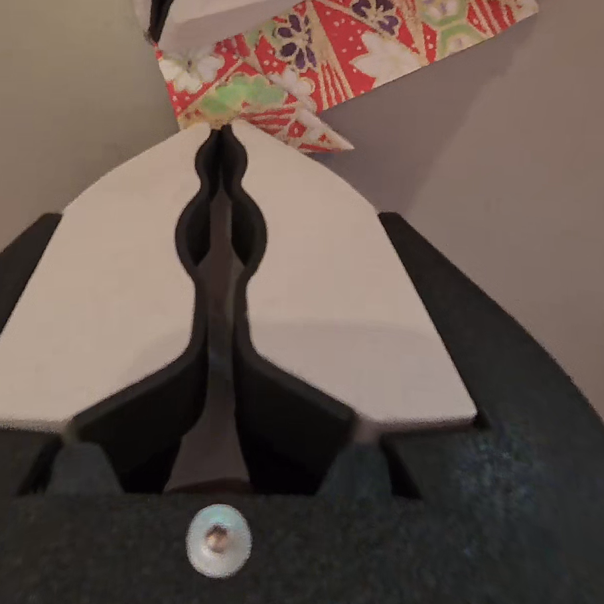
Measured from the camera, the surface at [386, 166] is 15.0 cm away.
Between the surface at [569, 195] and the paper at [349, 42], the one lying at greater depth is the surface at [569, 195].
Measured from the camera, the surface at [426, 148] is 15.1 cm away.
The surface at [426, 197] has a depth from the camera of 15.4 cm.
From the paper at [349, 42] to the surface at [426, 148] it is 3.7 cm.
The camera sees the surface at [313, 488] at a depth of 16.3 cm.
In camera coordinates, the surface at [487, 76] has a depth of 15.0 cm.
